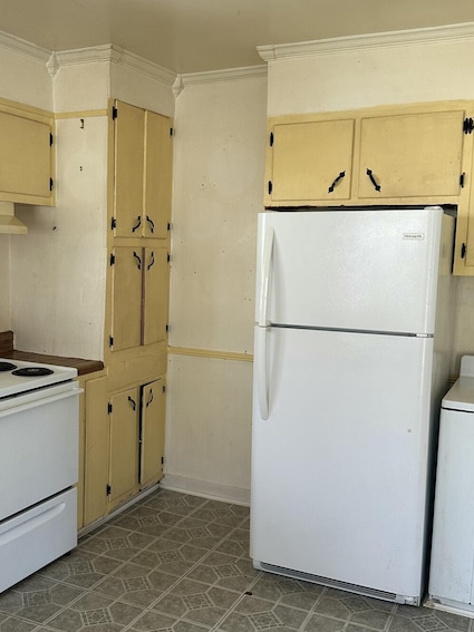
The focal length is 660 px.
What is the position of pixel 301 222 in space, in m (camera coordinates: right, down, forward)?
(0.27, -0.39, 2.74)

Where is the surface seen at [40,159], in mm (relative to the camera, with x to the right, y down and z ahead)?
(-977, -776, 3259)

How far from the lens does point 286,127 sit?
10.4 feet

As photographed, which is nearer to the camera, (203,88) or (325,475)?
(325,475)

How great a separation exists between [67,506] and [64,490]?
0.07m

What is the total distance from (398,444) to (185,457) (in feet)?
5.29

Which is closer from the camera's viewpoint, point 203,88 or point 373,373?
point 373,373

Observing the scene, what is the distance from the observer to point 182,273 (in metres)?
3.85

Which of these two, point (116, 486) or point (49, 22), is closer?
point (49, 22)

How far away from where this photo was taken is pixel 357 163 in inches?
120

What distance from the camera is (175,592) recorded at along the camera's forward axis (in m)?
2.77

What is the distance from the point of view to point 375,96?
302cm

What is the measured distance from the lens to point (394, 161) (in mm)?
2996

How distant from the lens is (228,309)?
3.74 m

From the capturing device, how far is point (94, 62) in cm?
325

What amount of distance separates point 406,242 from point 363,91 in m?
0.87

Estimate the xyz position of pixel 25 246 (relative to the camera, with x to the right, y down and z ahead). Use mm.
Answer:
(-1126, -367, 3469)

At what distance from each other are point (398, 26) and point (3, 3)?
1638mm

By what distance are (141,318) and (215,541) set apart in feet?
4.05

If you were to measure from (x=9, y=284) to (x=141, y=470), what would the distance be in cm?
128

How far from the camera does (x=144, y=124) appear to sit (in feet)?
11.5
